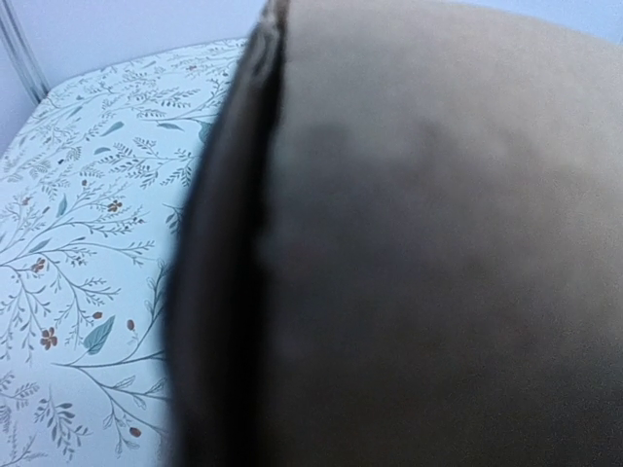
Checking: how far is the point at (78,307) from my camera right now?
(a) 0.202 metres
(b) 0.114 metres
a

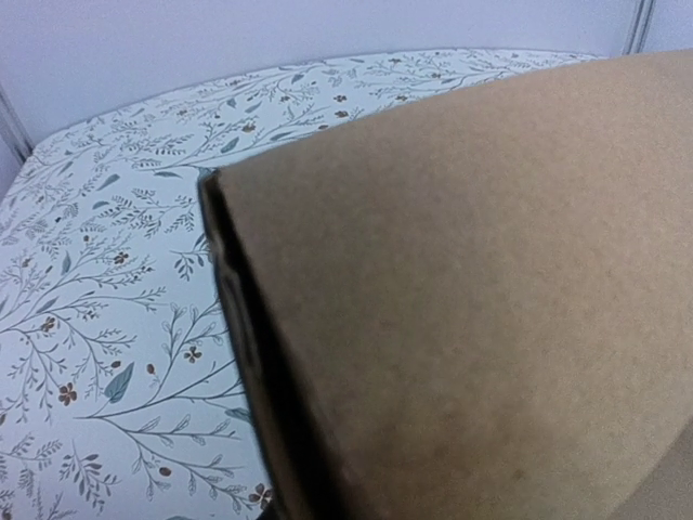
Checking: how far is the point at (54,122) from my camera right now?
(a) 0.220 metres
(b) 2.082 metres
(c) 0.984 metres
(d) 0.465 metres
d

